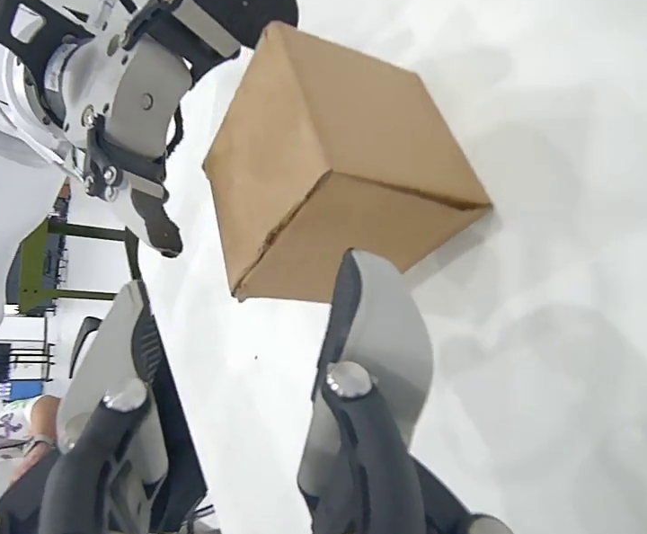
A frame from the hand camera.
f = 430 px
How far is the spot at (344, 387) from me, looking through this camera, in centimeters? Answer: Approximately 8.5 centimeters.
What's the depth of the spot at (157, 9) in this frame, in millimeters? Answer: I'd say 189 millimeters.
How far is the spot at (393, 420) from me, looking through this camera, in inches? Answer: About 3.2 inches.
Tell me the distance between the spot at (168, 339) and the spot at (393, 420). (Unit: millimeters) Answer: My estimate is 495 millimeters.
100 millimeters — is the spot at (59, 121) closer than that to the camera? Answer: No.
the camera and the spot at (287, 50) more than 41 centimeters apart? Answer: No.
